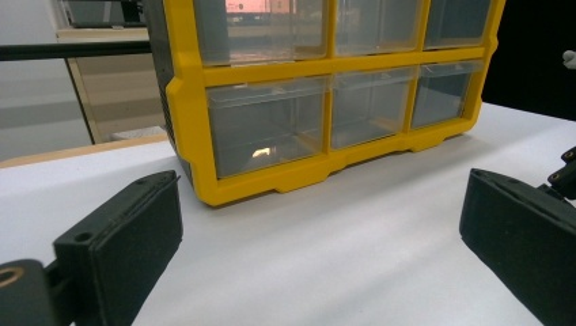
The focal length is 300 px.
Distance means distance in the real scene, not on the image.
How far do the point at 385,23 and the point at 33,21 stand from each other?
4.144 feet

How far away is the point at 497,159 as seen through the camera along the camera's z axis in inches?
13.91

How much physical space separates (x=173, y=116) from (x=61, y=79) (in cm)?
123.7

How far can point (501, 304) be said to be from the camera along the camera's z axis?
17.5cm

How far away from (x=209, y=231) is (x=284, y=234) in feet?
0.20

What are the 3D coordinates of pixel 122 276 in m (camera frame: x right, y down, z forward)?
(-0.038, 0.026, 0.068)

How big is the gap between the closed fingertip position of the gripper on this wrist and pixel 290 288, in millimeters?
104

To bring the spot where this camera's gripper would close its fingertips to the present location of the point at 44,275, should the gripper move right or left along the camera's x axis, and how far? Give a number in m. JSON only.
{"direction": "left", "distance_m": 0.057}

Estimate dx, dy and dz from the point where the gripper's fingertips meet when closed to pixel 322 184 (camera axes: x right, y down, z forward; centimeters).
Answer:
(2.5, 1.4, 19.1)

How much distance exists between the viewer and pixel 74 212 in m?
0.26

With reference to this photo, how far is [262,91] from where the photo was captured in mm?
237

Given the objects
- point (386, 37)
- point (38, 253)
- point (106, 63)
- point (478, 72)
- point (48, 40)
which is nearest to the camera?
point (38, 253)

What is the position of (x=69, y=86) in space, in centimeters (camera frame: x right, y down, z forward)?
(-85.8, -30.2, 114.6)

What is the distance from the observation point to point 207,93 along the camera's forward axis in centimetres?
21.7

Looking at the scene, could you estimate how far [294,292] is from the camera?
0.18m

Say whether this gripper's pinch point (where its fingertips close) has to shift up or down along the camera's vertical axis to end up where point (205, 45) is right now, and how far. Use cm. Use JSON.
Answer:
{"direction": "up", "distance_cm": 9.3}

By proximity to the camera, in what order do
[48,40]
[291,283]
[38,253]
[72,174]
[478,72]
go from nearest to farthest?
[291,283] → [38,253] → [72,174] → [478,72] → [48,40]

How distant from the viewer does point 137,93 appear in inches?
51.32

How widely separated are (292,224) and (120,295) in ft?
0.60

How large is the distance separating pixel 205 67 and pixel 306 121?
4.26 inches

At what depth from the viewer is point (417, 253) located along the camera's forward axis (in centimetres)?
21.4

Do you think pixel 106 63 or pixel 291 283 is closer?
pixel 291 283

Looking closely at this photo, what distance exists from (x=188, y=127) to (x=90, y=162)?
0.703 feet

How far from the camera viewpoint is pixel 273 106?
0.859 ft

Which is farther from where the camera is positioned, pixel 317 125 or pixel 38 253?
pixel 317 125

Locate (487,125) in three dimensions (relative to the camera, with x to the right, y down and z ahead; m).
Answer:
(0.313, -0.059, 0.462)
